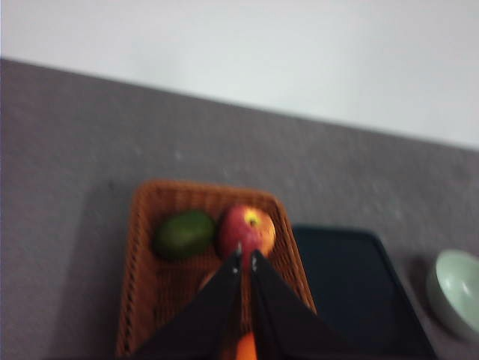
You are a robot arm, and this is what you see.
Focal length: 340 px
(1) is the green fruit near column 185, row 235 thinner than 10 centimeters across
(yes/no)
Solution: yes
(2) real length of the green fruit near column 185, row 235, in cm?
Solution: Looks like 7.5 centimeters.
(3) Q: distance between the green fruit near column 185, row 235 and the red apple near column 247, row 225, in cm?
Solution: Straight line: 7.3 centimeters.
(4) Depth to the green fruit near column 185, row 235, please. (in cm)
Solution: 38.7 centimeters or so.
